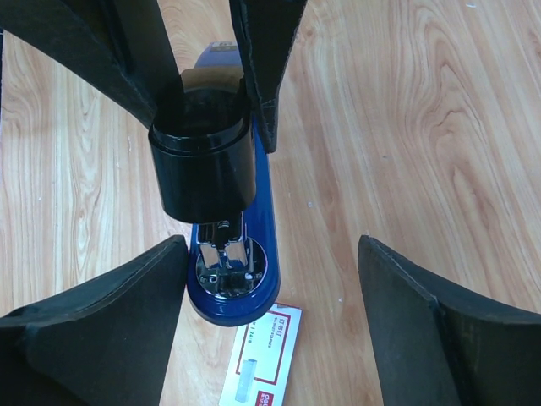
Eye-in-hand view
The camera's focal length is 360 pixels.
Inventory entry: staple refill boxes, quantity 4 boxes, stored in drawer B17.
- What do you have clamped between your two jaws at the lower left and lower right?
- Nothing, there's a gap between them.
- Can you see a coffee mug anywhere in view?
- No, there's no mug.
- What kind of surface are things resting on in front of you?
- A light wood-grain surface.
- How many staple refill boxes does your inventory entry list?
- The entry lists 4 boxes of staple refills.
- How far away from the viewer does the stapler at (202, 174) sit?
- It's roughly 0.090 m from the lens.
